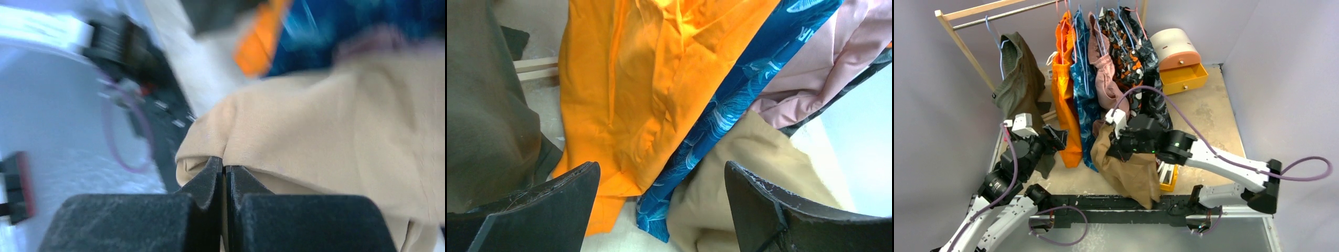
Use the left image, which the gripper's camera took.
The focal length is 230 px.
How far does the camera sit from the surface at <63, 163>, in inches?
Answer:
19.1 in
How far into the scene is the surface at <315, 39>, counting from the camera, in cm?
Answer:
24.8 cm
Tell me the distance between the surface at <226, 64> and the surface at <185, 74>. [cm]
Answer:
8.1 cm
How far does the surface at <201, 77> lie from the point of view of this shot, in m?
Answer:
0.425 m
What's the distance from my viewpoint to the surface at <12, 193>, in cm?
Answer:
51.5 cm
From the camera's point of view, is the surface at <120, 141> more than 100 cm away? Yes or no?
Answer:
No
